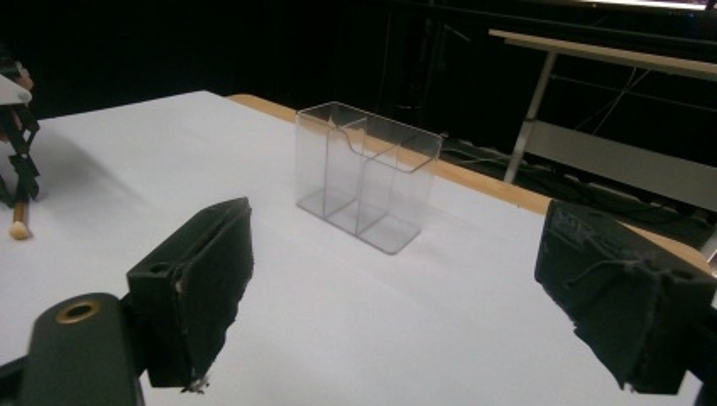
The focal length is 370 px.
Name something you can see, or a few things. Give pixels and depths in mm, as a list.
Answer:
- organiser (364, 173): 315 mm

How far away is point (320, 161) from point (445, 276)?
153mm

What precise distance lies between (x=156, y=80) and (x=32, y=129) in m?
0.997

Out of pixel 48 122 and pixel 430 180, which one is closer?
pixel 430 180

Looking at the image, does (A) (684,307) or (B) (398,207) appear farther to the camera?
(B) (398,207)

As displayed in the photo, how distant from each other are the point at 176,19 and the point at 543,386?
1388 mm

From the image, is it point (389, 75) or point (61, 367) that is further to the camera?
point (389, 75)

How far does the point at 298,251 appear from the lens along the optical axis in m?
0.329

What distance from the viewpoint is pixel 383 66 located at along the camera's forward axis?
1.580 m

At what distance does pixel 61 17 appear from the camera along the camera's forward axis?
3.041 ft

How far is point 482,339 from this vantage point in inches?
10.42

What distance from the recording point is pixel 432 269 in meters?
0.324

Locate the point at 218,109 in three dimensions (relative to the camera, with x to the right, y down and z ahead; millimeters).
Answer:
(-233, -157, 618)

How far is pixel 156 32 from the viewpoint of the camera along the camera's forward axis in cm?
114.8

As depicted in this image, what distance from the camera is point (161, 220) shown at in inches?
13.60

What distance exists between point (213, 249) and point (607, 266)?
77 millimetres

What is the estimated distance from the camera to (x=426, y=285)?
30.7 centimetres

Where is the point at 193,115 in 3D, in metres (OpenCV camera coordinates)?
(-0.260, -0.137, 0.581)
